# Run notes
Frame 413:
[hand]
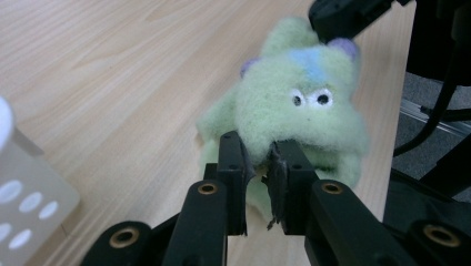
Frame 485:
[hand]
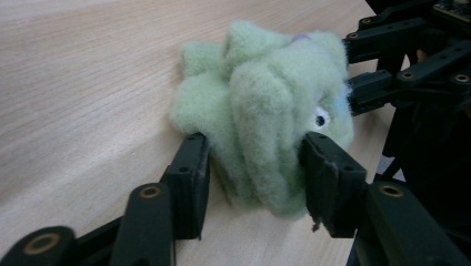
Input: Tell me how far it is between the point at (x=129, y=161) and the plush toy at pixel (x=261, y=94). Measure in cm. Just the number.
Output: 5.9
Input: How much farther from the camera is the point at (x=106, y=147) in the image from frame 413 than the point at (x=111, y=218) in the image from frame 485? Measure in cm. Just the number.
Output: 7.6
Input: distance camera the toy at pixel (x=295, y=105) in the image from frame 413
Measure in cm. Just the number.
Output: 9.0
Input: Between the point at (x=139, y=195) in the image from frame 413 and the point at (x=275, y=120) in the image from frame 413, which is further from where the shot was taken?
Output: point at (x=139, y=195) in the image from frame 413
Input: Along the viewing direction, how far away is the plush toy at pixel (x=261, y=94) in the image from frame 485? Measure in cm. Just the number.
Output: 8.1
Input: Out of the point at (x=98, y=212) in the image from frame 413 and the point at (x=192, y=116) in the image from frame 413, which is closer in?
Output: point at (x=98, y=212) in the image from frame 413
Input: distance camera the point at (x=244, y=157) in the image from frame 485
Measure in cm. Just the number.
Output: 9.1
